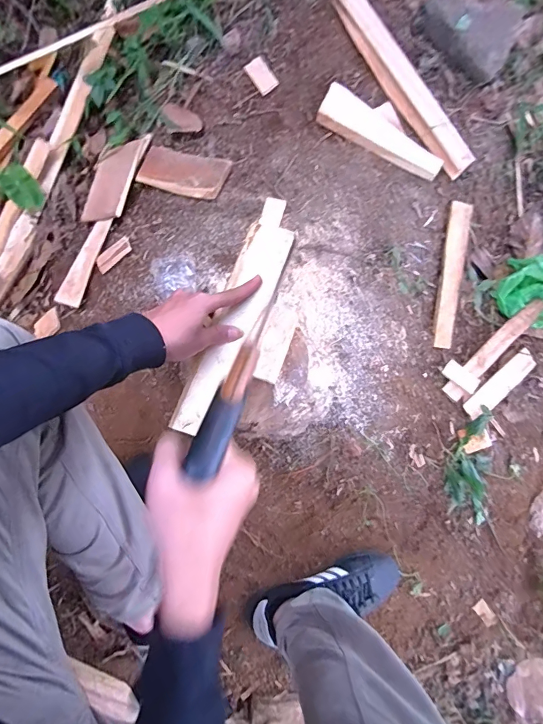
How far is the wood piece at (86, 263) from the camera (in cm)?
81.1
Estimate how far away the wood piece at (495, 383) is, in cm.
89.4
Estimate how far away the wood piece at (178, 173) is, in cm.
82.3
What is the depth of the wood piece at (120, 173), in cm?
86.7
